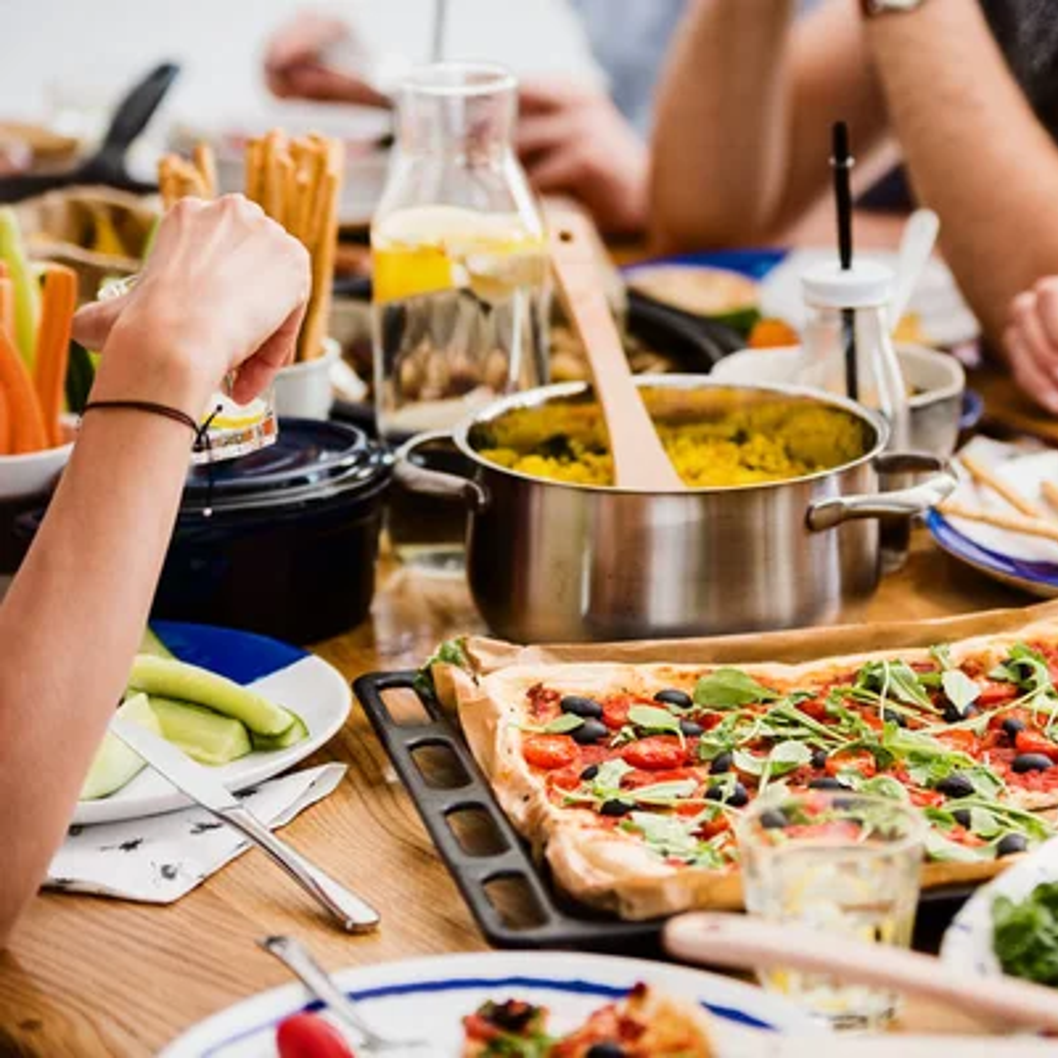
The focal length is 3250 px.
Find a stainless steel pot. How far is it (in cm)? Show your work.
Position in the image: (673, 535)
Endpoints: (398, 482), (948, 493)
Apparent size = √((948 - 398)² + (493 - 482)²) = 550 px
Physical size ≈ 27.3 cm
Distance from the camera = focal length × physical size / apparent size = 3250 × 27.3 / 550 = 161.3 cm
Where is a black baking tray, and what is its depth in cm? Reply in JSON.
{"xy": [527, 882], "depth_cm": 136.7}
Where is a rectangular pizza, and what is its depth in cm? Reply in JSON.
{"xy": [863, 728], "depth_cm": 149.8}
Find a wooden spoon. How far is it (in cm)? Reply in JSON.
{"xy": [905, 977], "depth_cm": 113.1}
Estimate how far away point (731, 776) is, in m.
1.446
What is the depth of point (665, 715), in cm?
150.5
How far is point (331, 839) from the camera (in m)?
1.474
